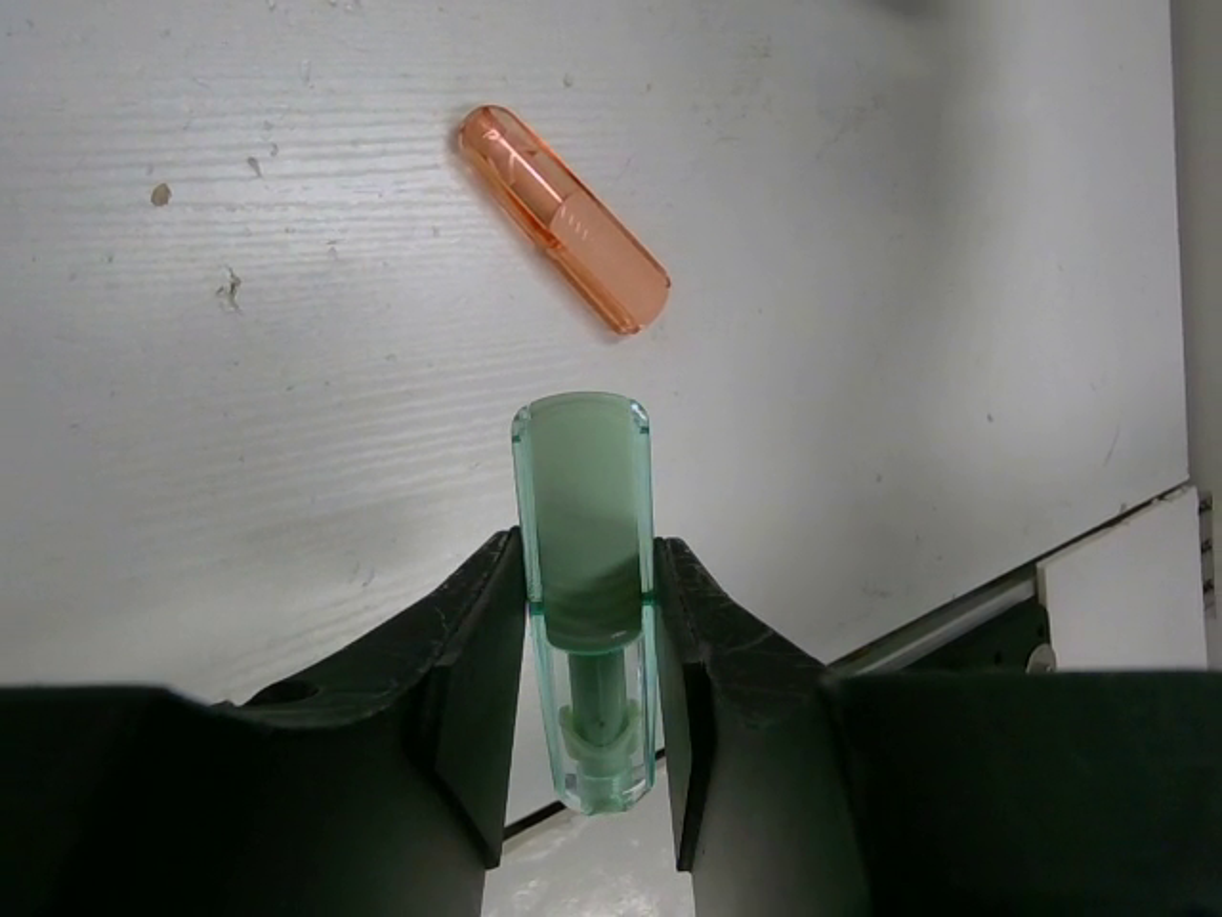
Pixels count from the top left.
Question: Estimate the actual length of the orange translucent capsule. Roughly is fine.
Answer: Roughly 84mm

